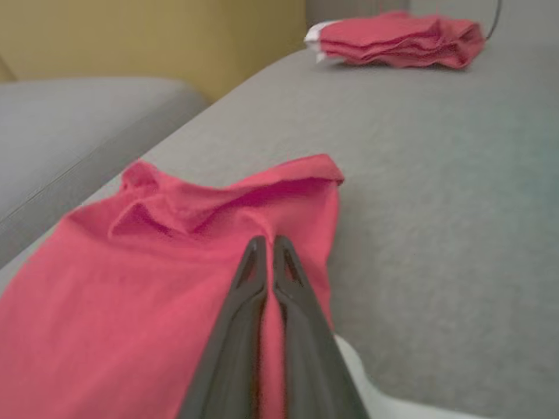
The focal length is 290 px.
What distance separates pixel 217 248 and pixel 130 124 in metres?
0.39

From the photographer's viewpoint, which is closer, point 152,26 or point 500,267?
point 500,267

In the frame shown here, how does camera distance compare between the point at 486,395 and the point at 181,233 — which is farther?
the point at 181,233

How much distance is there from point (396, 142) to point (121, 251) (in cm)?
18.2

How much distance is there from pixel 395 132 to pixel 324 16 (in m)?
0.62

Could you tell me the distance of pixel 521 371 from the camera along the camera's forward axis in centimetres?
9.5

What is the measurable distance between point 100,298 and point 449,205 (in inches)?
6.91

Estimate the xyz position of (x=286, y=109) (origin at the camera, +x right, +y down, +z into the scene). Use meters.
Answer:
(0.006, -0.094, 0.270)

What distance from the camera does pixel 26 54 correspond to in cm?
90.4

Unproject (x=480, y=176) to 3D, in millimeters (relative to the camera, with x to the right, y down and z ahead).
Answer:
(117, -19, 168)

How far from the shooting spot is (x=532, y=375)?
0.308ft

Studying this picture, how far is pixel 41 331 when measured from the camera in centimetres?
11.2

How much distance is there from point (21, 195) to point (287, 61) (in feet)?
1.24

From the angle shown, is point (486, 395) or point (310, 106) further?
point (310, 106)

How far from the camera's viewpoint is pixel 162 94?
1.601 feet

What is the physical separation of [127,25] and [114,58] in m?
0.12

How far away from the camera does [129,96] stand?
18.35 inches

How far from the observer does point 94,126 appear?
405mm

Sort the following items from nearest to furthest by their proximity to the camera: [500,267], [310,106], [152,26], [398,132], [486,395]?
1. [486,395]
2. [500,267]
3. [398,132]
4. [310,106]
5. [152,26]

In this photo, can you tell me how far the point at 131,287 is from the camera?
117 mm

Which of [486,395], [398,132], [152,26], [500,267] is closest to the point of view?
[486,395]

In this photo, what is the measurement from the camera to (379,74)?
0.982ft

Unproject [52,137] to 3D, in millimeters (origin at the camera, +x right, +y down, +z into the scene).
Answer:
(-318, -102, 382)
